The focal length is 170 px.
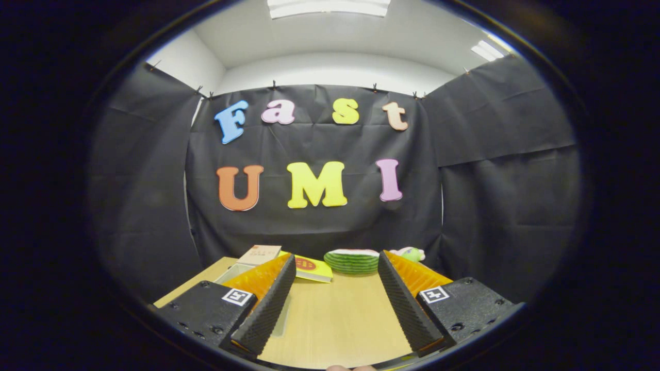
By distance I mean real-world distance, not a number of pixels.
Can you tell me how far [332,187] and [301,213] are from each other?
24.9 centimetres

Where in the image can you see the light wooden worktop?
[335,319]

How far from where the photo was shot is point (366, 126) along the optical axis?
1021mm

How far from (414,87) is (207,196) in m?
1.921

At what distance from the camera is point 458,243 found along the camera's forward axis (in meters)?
0.734

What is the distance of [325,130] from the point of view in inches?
39.43

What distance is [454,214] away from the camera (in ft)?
2.677

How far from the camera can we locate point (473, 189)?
0.680 metres

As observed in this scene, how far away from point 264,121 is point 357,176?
0.760m

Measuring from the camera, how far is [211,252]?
33.09 inches

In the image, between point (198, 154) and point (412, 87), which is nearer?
point (198, 154)

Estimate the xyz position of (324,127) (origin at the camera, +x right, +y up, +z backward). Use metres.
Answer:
(-0.069, 0.443, -1.002)

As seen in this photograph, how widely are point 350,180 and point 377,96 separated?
804 millimetres

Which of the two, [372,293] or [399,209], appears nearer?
[372,293]

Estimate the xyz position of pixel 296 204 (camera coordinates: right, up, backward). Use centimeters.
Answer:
(-22.3, -11.4, -94.0)

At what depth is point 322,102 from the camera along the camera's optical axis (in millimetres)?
1018

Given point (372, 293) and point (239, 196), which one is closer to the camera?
point (372, 293)

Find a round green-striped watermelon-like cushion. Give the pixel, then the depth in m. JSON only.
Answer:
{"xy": [352, 260], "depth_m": 0.654}

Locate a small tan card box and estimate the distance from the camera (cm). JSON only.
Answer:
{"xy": [259, 255], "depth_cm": 67.5}

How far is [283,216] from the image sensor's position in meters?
0.922
